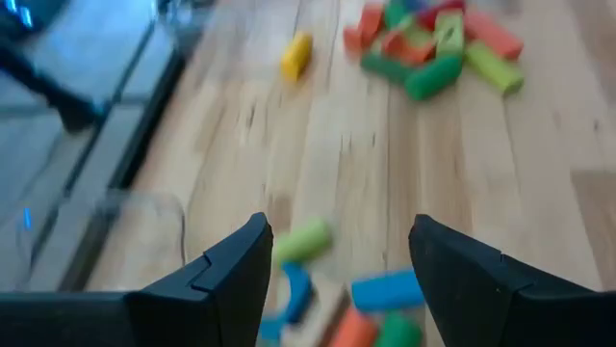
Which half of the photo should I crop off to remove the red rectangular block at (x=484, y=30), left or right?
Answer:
right
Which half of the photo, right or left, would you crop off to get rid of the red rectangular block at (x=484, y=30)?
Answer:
right
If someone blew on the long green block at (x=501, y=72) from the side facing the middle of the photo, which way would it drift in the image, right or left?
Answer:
right
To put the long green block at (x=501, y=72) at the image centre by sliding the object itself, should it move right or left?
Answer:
left
